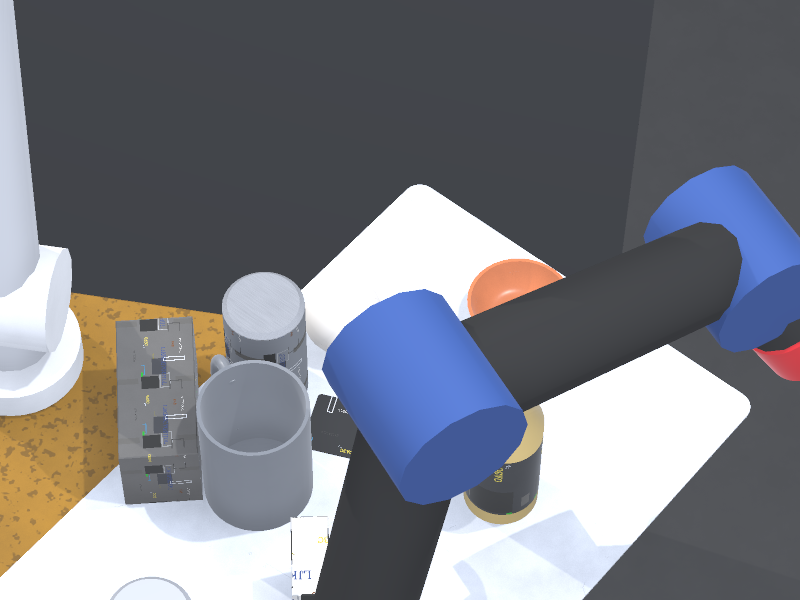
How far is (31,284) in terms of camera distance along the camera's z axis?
208.2 centimetres

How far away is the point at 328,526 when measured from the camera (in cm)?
203.3

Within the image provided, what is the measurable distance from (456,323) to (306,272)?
1238 millimetres

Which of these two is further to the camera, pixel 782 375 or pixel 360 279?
pixel 360 279

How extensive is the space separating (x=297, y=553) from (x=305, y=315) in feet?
0.68

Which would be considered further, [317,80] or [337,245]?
[337,245]

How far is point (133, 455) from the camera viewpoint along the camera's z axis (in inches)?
81.47

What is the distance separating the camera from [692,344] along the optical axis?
3257 mm

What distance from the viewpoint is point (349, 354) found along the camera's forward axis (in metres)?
1.54

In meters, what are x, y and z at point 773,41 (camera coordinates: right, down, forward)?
(0.501, -0.347, 3.539)

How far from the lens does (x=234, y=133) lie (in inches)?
102.67

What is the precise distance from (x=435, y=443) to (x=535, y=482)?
0.60 metres

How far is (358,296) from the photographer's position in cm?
216.8

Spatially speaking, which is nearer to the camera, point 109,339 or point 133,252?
point 109,339

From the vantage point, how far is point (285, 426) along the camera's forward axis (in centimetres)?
213.3

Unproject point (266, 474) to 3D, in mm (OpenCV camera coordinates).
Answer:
(-103, 135, 2045)

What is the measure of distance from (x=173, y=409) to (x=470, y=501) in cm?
24.9
